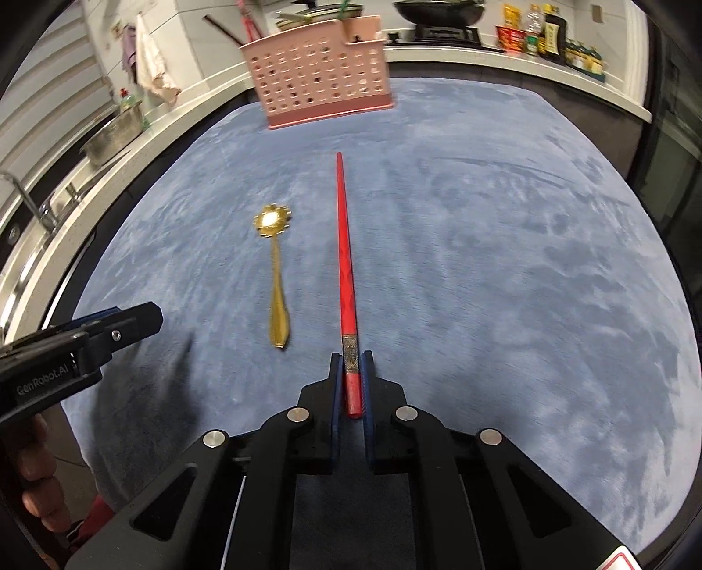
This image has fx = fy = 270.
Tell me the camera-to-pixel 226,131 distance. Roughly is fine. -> ~40 centimeters
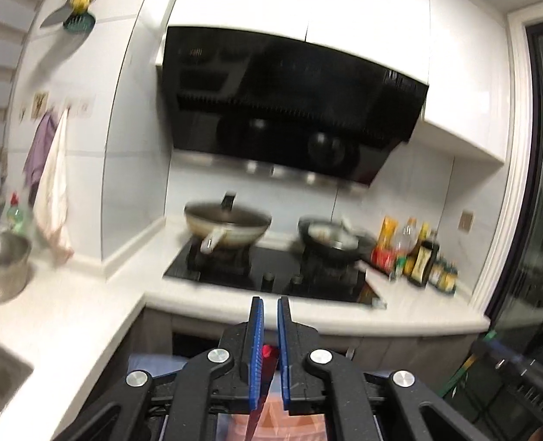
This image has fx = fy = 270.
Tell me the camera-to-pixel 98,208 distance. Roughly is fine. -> ~62 centimeters
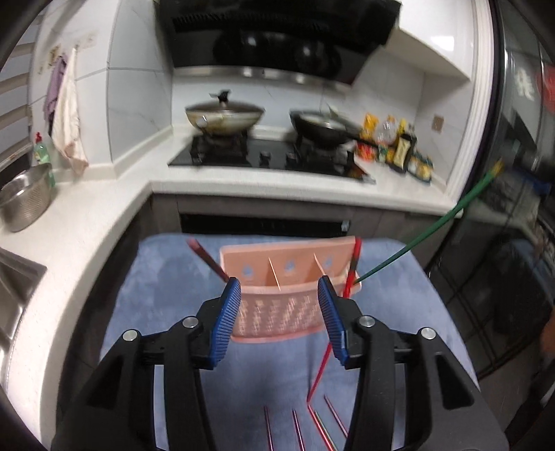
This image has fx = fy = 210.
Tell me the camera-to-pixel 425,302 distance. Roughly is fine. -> ~38 centimeters
